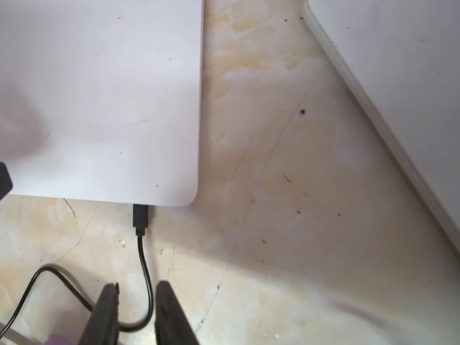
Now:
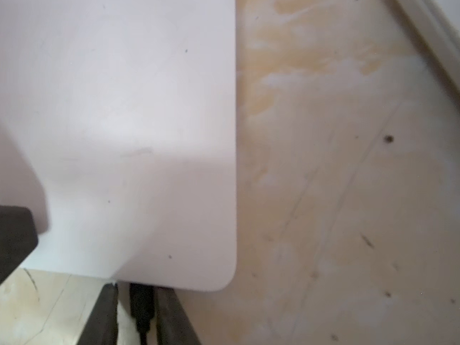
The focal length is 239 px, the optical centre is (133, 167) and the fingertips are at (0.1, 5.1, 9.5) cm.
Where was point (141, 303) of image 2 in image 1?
[139, 217]
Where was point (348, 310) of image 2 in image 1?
[273, 223]
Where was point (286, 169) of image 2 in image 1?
[236, 133]
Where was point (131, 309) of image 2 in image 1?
[133, 222]
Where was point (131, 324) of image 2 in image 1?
[133, 232]
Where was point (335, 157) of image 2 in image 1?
[268, 124]
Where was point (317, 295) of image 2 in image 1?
[254, 214]
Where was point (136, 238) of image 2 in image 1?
[135, 175]
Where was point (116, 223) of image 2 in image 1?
[123, 167]
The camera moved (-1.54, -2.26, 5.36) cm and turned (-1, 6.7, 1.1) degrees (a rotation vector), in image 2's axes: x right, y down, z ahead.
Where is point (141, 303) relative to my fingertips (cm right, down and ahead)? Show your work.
Match in image 1: (139, 217)
Lens distortion: small
Corrected for the turn = (139, 217) rotated by (1, -6.7, -1.1) degrees = (112, 213)
Disparity in y = 213 - 303 = -90 px
Pixels from centre = 213 - 167 = 46 px
Depth = (focal length × move down - pixels from centre × move ahead) / disparity = (239 × (-2.26) - 46 × 5.36) / (-90) = (-540.14 - 246.56) / (-90) = -786.7 / (-90) = 8.7 cm
Right of the camera ≈ 0.3 cm
Down from the camera ≈ 4.6 cm
From the fingertips = (right, down, depth) - fingertips = (0.3, 4.6, 8.7) - (0.1, 5.1, 9.5) = (0.2, -0.5, -0.8) cm
Between the fingers? yes
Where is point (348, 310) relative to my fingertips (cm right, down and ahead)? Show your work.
Match in image 1: (273, 223)
Lens distortion: small
Corrected for the turn = (273, 223) rotated by (1, -6.7, -1.1) degrees = (238, 213)
Disparity in x = 238 - 348 = -110 px
Pixels from centre = 238 - 133 = 105 px
Depth = (focal length × move right - pixels from centre × move ahead) / disparity = (239 × (-1.54) - 105 × 5.36) / (-110) = (-368.06 - 562.8) / (-110) = -930.86 / (-110) = 8.5 cm
Right of the camera ≈ 7.6 cm
Down from the camera ≈ 4.7 cm
From the fingertips = (right, down, depth) - fingertips = (7.6, 4.7, 8.5) - (0.1, 5.1, 9.5) = (7.5, -0.4, -1.0) cm
Between the fingers? no
